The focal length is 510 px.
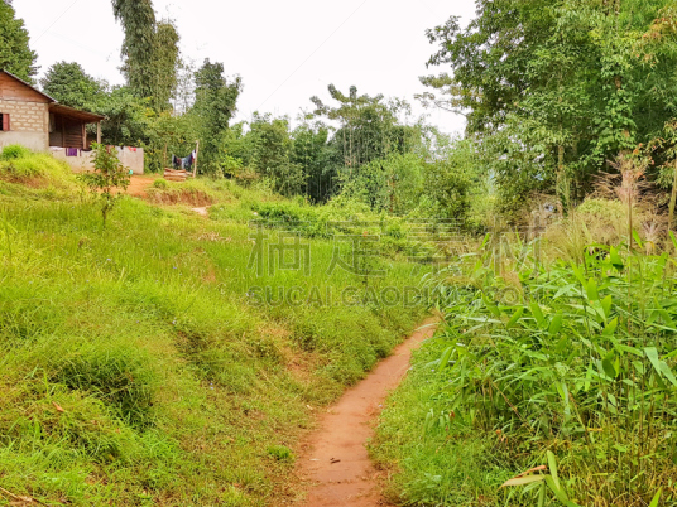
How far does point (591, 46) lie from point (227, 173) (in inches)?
706

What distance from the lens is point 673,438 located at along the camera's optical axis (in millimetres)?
1775

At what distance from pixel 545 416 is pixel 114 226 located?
21.7 feet

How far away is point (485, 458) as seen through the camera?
2.77m

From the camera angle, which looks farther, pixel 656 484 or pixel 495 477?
pixel 495 477

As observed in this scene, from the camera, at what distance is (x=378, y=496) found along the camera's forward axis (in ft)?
10.8

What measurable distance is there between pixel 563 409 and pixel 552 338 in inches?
14.9

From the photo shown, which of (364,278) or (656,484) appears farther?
(364,278)

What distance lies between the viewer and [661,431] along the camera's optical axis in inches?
74.1

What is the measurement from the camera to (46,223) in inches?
251

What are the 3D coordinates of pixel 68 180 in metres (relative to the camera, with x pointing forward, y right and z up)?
(13.59, -6.60, 1.79)

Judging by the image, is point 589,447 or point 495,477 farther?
point 495,477

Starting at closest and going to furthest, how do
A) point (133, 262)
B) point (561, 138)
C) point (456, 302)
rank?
point (456, 302) → point (133, 262) → point (561, 138)

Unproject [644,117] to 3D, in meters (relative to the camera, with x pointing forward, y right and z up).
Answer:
(12.21, 7.72, 3.43)

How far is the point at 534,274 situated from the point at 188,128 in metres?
22.9

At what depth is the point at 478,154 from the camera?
13.5m

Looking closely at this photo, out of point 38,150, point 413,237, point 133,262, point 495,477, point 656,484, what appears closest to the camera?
point 656,484

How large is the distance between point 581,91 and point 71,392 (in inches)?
435

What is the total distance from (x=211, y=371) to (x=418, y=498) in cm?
234

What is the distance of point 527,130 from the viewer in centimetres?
1095

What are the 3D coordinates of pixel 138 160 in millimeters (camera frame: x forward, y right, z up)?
(21225, -7746, 3626)

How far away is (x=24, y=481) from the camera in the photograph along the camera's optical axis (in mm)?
2450

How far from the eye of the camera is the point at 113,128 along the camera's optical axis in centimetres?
2477
